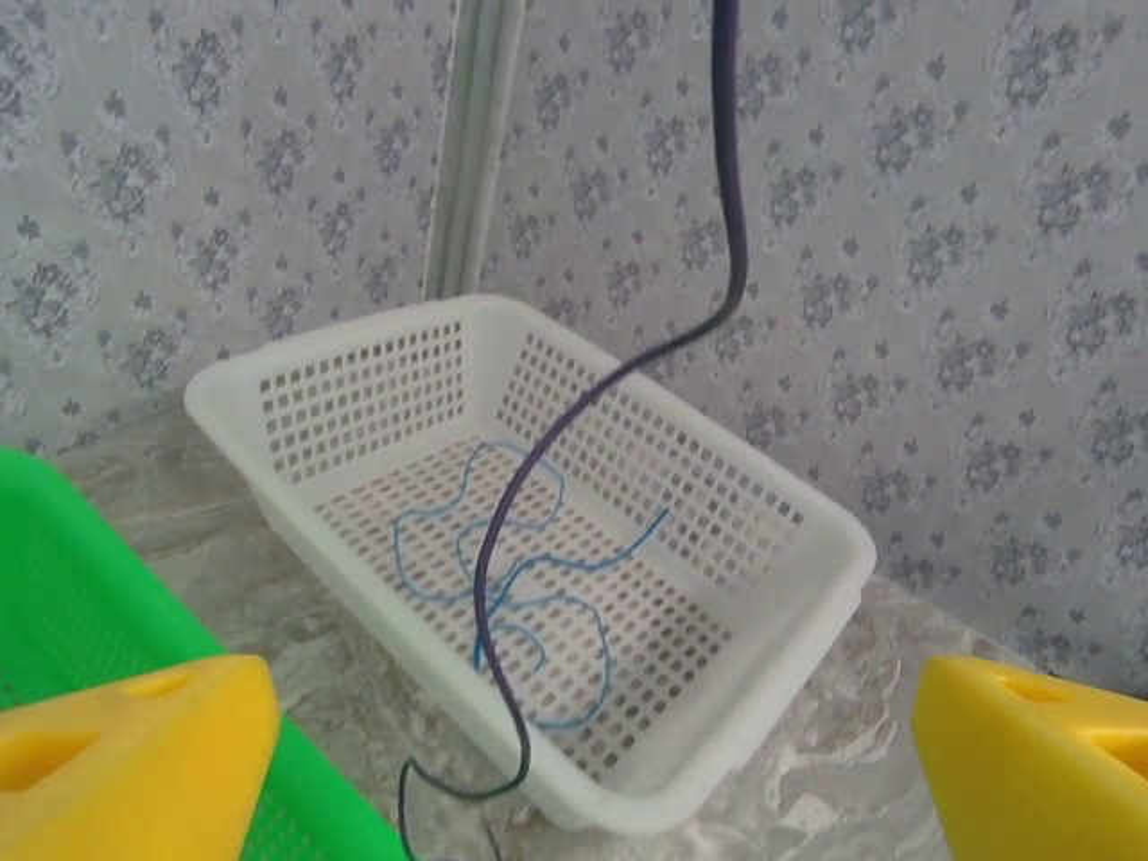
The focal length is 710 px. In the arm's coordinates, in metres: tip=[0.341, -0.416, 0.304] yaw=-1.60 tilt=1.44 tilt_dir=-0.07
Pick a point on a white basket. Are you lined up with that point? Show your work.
White basket: at (341, 345)
Spot straight below the gripper: below the image
Gap right in the image ≈ -0.129 m
Gap up in the image ≈ 0.355 m
Image right, in the arm's axes = (cos(yaw), sin(yaw)) = (cos(-1.60), sin(-1.60)) = (-0.029, -1.000)
Image up, in the arm's axes = (-sin(yaw), cos(yaw)) = (1.000, -0.029)
Move = gap right · image right + gap up · image up = -0.129 · (-0.029, -1.000) + 0.355 · (1.000, -0.029) = (0.359, 0.119) m
New position = tip + move = (0.341, -0.416) + (0.359, 0.119) = (0.700, -0.297) m
Length of the move = √(0.359² + 0.119²) = 0.378 m
Lined up (within 0.02 m)? 0.378 ≥ 0.02, so no
